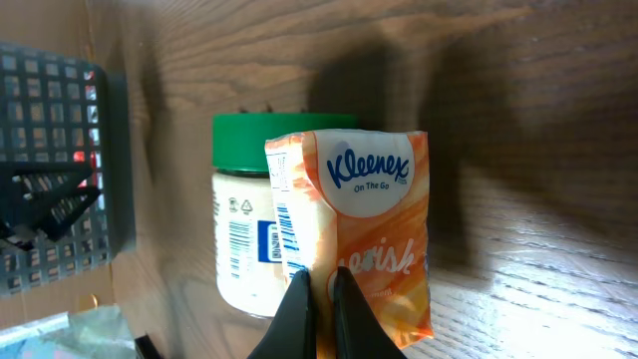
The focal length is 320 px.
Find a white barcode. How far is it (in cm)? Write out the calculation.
Location: (240, 235)
Opposite edges: (240, 221), (240, 276)
Size in pixels = 276 - 221 = 55 px
Physical size ≈ 2.3 cm
Distance from the camera = focal length · physical size / size in pixels = 320 · 2.3 / 55 = 13.4 cm
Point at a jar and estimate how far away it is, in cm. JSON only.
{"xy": [251, 282], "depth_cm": 12.8}
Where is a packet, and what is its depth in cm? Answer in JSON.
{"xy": [351, 174], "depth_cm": 9.3}
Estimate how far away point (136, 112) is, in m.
0.51
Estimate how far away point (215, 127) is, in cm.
13.4
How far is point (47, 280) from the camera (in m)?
0.52
